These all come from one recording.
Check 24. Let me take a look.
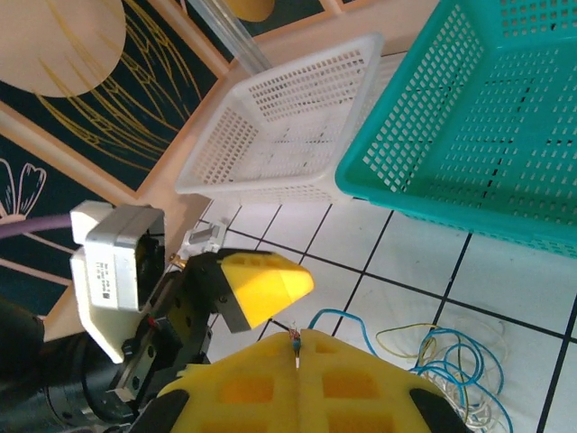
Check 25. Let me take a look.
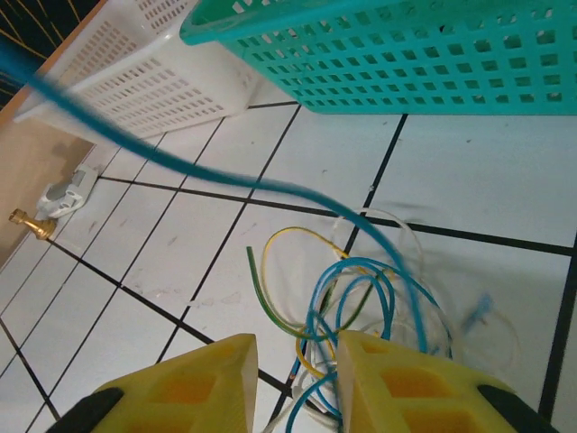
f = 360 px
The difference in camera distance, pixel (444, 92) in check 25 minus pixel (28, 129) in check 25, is -370 millimetres.
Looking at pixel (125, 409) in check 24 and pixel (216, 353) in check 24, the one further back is pixel (216, 353) in check 24.
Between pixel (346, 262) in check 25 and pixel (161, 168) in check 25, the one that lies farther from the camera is pixel (161, 168) in check 25.
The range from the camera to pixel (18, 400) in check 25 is 301 millimetres.
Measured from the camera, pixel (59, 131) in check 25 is 583 millimetres away.
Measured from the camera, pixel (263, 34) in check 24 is 754 millimetres away.
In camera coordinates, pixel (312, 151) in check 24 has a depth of 606 millimetres.
